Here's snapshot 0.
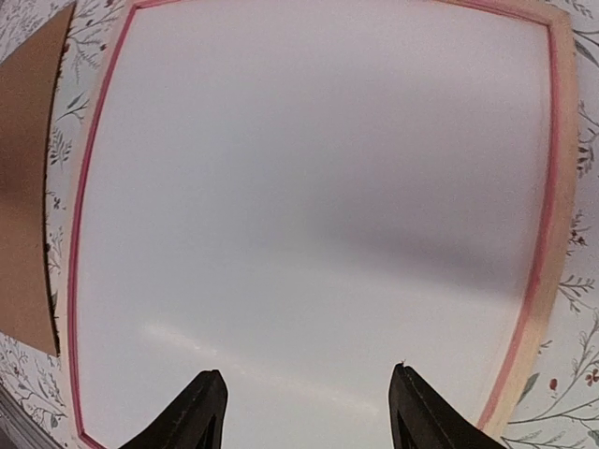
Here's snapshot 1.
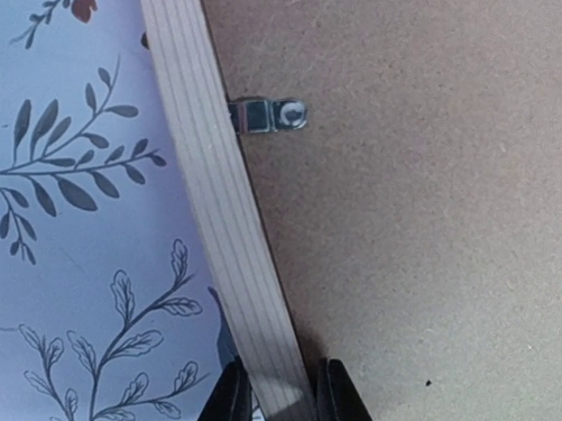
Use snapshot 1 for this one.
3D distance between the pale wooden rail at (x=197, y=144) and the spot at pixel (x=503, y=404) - 14 cm.
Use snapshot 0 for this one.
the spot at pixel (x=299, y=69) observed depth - 18 cm.
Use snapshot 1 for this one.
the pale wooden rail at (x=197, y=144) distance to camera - 9 cm.
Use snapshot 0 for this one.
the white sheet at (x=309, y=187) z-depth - 18 cm.
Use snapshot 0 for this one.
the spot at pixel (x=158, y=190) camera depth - 20 cm.
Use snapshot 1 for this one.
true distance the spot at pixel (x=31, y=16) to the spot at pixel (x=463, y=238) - 15 cm.
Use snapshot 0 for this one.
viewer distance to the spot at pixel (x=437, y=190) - 16 cm.
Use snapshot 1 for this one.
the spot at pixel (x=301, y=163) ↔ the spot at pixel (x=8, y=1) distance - 11 cm.
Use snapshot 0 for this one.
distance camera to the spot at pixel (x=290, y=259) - 18 cm.
